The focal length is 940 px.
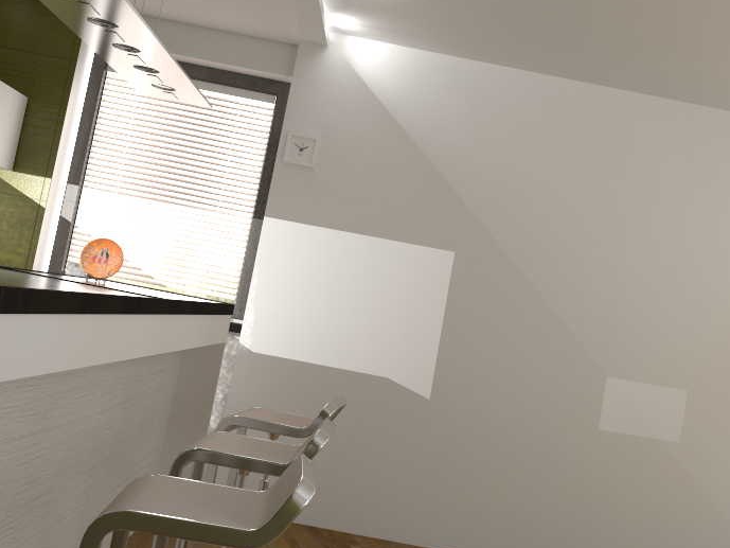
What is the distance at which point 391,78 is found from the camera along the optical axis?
5352mm

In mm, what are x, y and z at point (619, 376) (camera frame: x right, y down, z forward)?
(1437, 581, 5256)

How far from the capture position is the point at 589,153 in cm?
532

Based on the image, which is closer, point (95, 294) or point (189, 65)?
point (95, 294)

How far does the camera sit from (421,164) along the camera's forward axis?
17.5ft

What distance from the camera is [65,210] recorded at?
5616mm

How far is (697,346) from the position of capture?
526cm

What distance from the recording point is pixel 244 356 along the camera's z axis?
208 inches

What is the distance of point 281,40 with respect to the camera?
544 centimetres

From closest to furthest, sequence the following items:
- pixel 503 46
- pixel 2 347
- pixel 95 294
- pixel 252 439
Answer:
pixel 2 347, pixel 95 294, pixel 252 439, pixel 503 46

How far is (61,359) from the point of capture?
231cm

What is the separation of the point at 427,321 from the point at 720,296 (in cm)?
168

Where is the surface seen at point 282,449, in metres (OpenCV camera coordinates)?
(-0.26, 0.56, 3.00)

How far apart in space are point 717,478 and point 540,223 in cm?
175

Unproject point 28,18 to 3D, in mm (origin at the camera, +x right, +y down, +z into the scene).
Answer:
(-1945, -1477, 5510)

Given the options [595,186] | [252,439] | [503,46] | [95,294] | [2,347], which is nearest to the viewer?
[2,347]

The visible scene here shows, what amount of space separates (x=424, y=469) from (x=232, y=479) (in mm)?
1554

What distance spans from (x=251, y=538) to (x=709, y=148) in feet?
13.9

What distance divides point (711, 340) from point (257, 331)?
8.42 feet

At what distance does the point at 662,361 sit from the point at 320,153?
7.45 feet

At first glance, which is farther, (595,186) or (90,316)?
(595,186)

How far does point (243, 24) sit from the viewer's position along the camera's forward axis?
17.3 ft

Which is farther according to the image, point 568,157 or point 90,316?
point 568,157
